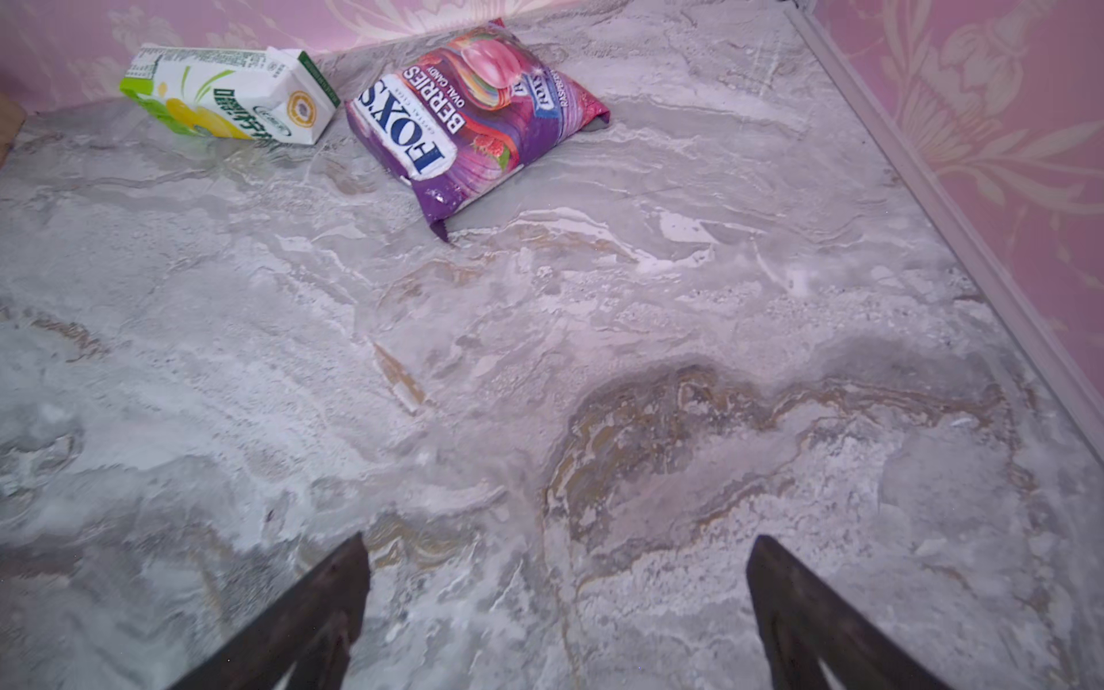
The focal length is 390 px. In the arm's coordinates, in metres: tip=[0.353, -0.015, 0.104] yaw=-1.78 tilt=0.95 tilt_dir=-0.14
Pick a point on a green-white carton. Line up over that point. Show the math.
Green-white carton: at (227, 95)
Where the gripper would land: (571, 558)
Error right in the picture: about -0.232 m
Error up in the picture: about 0.261 m
Picture right, in the arm's axes = (cos(yaw), sin(yaw)) = (cos(-1.78), sin(-1.78)) = (-0.208, -0.978)
Picture up, in the arm's axes = (-sin(yaw), cos(yaw)) = (0.978, -0.208)
Move = error right * picture right + error up * picture up = -0.232 * (-0.208, -0.978) + 0.261 * (0.978, -0.208) = (0.304, 0.173) m
Target = tip + move = (0.353, -0.015) + (0.304, 0.173) = (0.657, 0.158) m
Length of the move = sqrt(0.304^2 + 0.173^2) = 0.350 m
Lined up already (within 0.02 m)? 0.350 >= 0.02, so no
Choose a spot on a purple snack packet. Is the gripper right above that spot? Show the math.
Purple snack packet: at (471, 119)
Where the gripper would land: (571, 558)
Error right in the picture: about -0.059 m
Error up in the picture: about 0.235 m
Picture right, in the arm's axes = (cos(yaw), sin(yaw)) = (cos(-1.78), sin(-1.78)) = (-0.208, -0.978)
Picture up, in the arm's axes = (-sin(yaw), cos(yaw)) = (0.978, -0.208)
Move = error right * picture right + error up * picture up = -0.059 * (-0.208, -0.978) + 0.235 * (0.978, -0.208) = (0.242, 0.009) m
Target = tip + move = (0.353, -0.015) + (0.242, 0.009) = (0.595, -0.006) m
Length of the move = sqrt(0.242^2 + 0.009^2) = 0.242 m
Lined up (within 0.02 m)? 0.242 >= 0.02, so no
